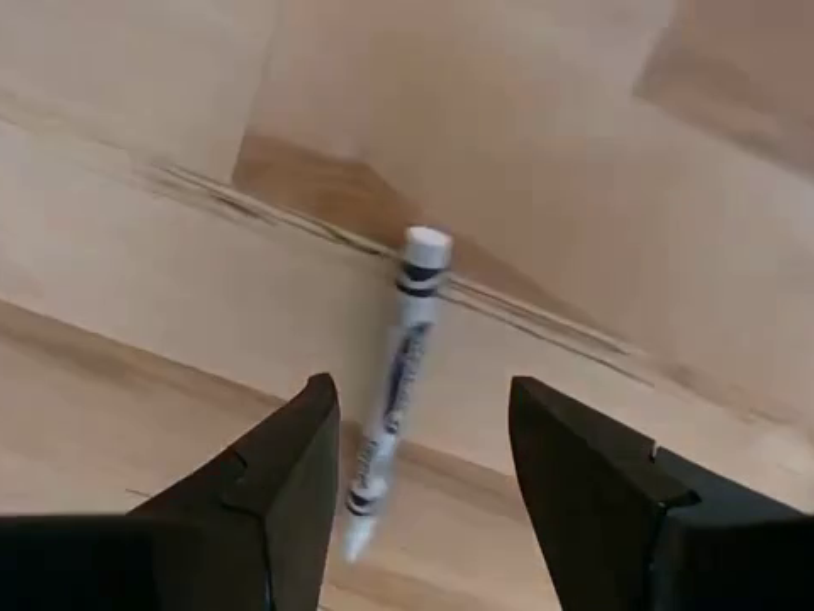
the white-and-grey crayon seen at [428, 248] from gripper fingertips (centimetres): 3
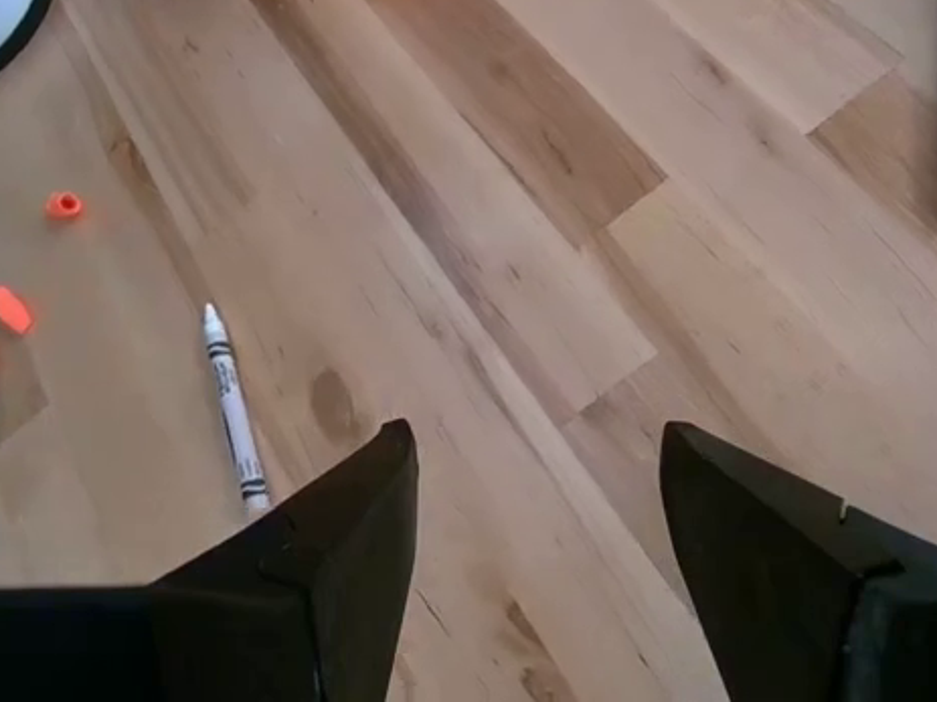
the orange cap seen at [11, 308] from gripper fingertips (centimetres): 31
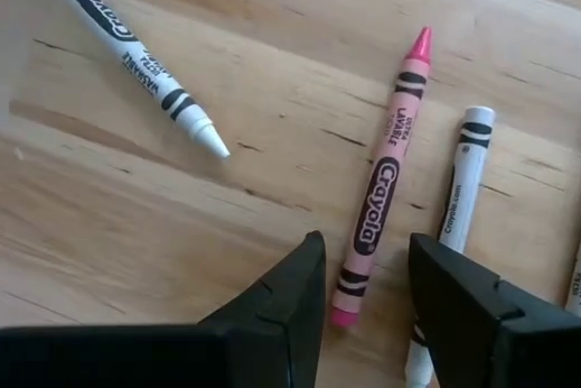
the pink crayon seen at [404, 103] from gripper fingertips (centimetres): 4
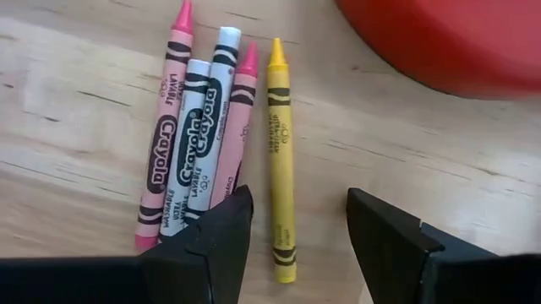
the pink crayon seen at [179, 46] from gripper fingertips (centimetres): 7
